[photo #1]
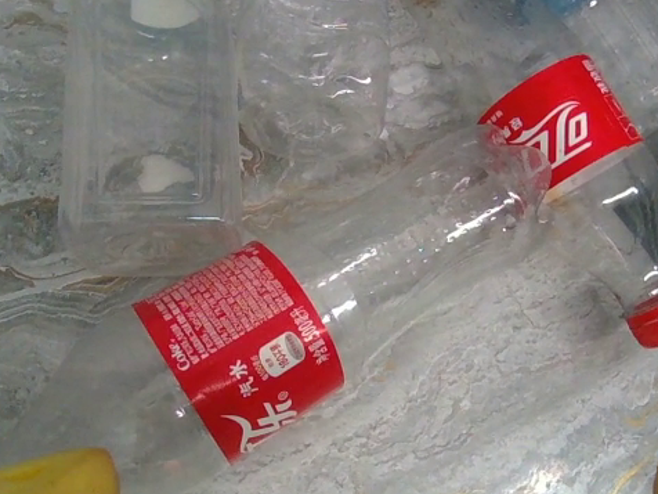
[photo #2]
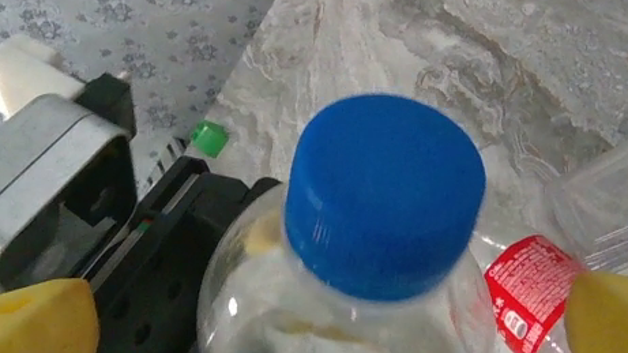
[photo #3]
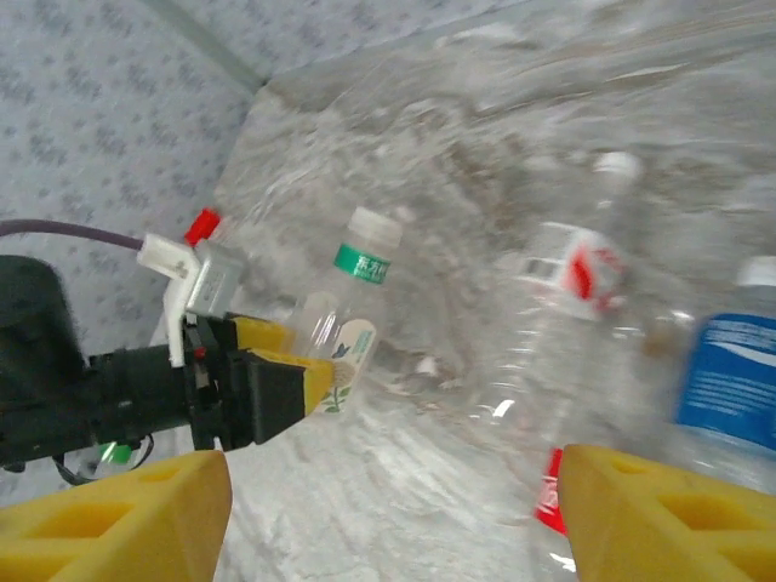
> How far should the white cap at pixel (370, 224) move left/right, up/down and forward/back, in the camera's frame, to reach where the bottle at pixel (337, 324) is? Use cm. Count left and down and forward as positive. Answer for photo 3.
+2.4, +7.1, +0.9
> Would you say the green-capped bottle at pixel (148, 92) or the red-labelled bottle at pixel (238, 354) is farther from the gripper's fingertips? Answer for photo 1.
green-capped bottle
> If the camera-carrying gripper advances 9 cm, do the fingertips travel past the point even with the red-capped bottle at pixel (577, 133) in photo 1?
No
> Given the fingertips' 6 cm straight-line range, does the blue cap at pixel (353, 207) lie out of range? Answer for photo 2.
No
